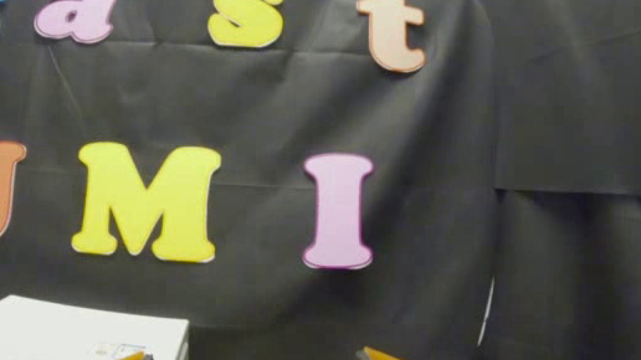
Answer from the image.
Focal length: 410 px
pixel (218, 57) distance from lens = 92.2 centimetres
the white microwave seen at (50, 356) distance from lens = 43.8 centimetres
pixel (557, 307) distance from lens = 76.0 centimetres
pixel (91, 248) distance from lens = 83.9 centimetres
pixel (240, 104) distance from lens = 93.5 centimetres
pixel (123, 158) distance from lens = 86.9 centimetres
